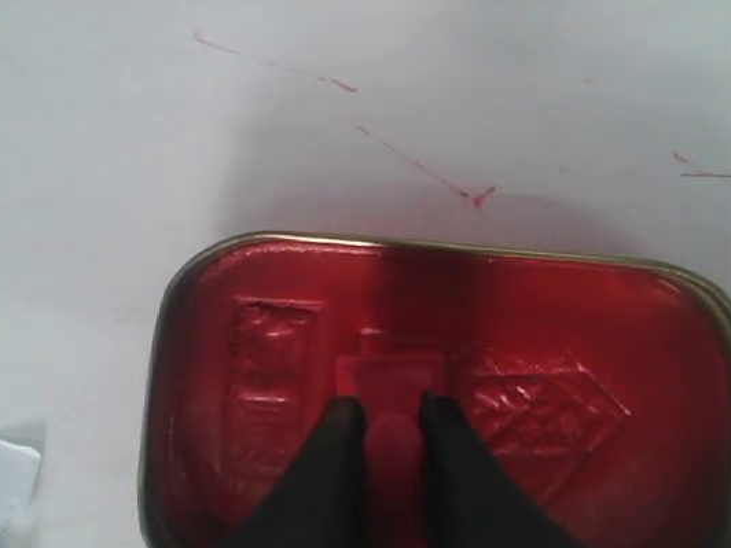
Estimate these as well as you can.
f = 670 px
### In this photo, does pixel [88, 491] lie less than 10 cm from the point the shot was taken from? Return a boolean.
false

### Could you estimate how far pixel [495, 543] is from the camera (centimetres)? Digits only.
7.3

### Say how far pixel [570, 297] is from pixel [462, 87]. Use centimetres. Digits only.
6.2

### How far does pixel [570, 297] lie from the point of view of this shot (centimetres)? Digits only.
15.8

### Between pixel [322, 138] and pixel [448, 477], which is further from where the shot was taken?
pixel [322, 138]

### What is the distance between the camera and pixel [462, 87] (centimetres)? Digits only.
17.6

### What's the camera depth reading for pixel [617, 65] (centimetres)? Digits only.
17.3

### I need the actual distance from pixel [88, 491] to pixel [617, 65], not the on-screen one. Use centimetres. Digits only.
17.4

